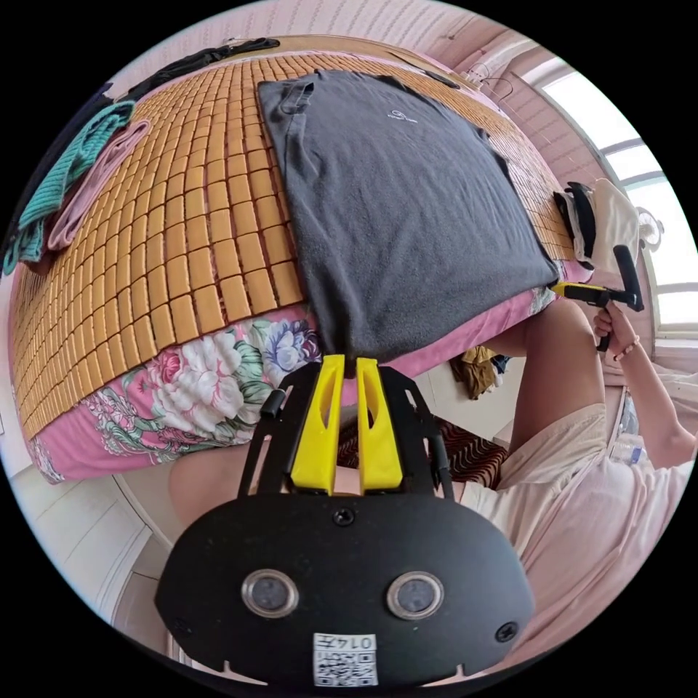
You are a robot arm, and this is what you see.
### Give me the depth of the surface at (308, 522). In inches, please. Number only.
1.7

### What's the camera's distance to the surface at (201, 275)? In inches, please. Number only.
5.4

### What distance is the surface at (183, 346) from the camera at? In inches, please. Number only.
5.3

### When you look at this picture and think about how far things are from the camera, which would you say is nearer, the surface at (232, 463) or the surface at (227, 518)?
surface at (227, 518)

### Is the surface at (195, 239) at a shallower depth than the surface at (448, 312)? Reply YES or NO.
YES

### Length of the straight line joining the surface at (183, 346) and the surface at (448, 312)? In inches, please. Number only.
9.8

